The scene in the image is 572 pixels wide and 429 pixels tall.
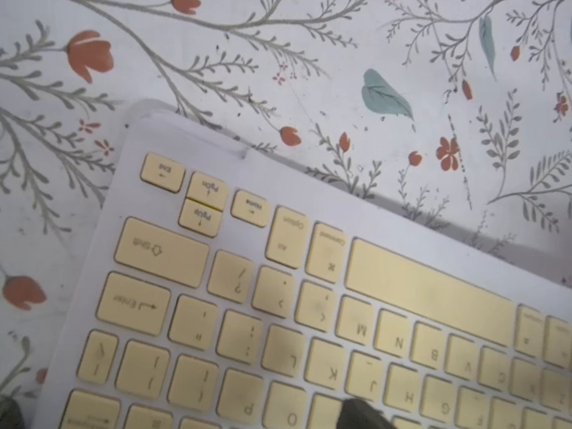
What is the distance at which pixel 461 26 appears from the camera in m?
0.19

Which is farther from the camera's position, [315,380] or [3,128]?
[315,380]

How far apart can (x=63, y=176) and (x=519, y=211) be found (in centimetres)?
20.9

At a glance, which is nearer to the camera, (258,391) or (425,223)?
(258,391)

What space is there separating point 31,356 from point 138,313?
0.03 m

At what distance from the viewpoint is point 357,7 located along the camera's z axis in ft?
0.52

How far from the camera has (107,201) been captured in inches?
3.47

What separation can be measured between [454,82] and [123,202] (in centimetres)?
16.4

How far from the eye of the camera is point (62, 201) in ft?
0.28

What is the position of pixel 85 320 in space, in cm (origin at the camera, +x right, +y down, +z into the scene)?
(-5.5, 2.7, 8.0)

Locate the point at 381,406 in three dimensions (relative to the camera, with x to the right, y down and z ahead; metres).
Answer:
(0.031, 0.064, 0.129)

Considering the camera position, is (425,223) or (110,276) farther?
(425,223)

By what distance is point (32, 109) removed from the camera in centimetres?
8.3

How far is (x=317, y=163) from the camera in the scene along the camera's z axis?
13.8 centimetres

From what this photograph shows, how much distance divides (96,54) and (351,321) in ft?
0.39

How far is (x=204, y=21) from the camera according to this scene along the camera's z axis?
4.61 inches

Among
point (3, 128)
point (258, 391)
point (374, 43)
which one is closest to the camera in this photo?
point (3, 128)

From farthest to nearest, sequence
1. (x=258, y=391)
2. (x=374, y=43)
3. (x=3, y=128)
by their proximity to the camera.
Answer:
1. (x=374, y=43)
2. (x=258, y=391)
3. (x=3, y=128)

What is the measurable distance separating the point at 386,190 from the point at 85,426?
0.14m

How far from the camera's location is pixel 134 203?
91mm

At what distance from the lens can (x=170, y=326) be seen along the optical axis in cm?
9.0

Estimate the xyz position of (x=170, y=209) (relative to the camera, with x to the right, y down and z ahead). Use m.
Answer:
(-0.035, -0.002, 0.096)

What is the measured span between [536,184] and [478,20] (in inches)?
3.25
